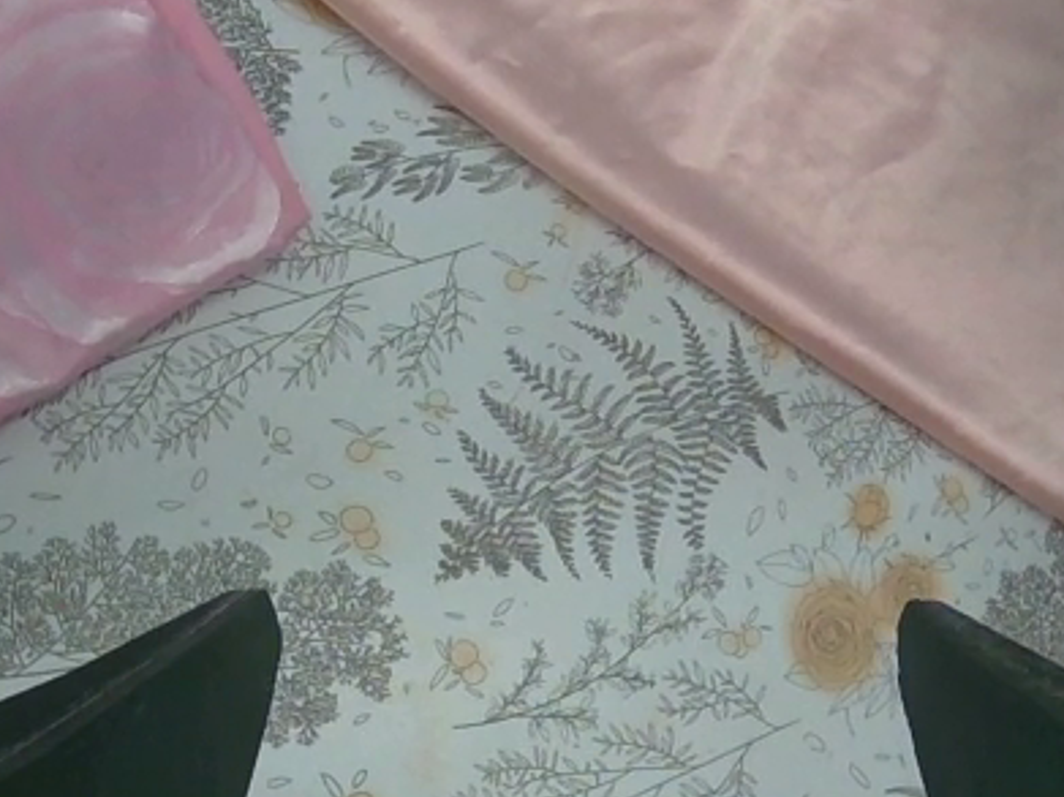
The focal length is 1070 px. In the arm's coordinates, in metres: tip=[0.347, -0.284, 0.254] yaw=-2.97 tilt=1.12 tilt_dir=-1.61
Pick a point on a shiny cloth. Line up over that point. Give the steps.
Shiny cloth: at (932, 142)
Where the gripper would land: (315, 671)
Error right in the picture ≈ 0.257 m
Error up in the picture ≈ 0.242 m
Picture right, in the arm's axes = (cos(yaw), sin(yaw)) = (cos(-2.97), sin(-2.97)) = (-0.985, -0.171)
Picture up, in the arm's axes = (-sin(yaw), cos(yaw)) = (0.171, -0.985)
Move = error right × picture right + error up × picture up = 0.257 × (-0.985, -0.171) + 0.242 × (0.171, -0.985) = (-0.212, -0.282) m
Goal = tip + move = (0.347, -0.284) + (-0.212, -0.282) = (0.135, -0.566) m
Distance to move = √((-0.212)² + (-0.282)²) = 0.353 m
Lined up to begin with (within 0.02 m)? 0.353 ≥ 0.02, so no
